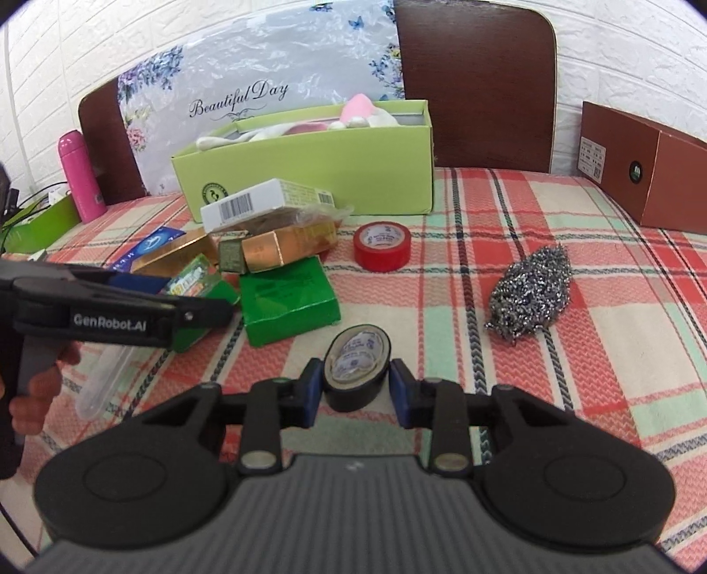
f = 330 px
**Question:** When you look at this photo, can you tell me which of the two, the surface at (329, 423) or the red-and-green checked tablecloth near (508, 203), is positioned farther away from the camera that took it?
**Answer:** I think the red-and-green checked tablecloth near (508, 203).

**Question:** Of the two, the surface at (284, 281) and the surface at (443, 353), which one is farther back?
**Answer:** I think the surface at (284, 281).

**Question:** Which one is farther, camera-wise: the surface at (132, 237) or the surface at (479, 216)?
**Answer:** I'd go with the surface at (132, 237).

**Question:** Compare the surface at (386, 105) with the surface at (454, 399): which one is closer to the camera?
**Answer:** The nearer one is the surface at (454, 399).

**Question:** Tell me how far it is between the surface at (284, 281) and the surface at (386, 105).
**Answer:** It's about 292 mm.

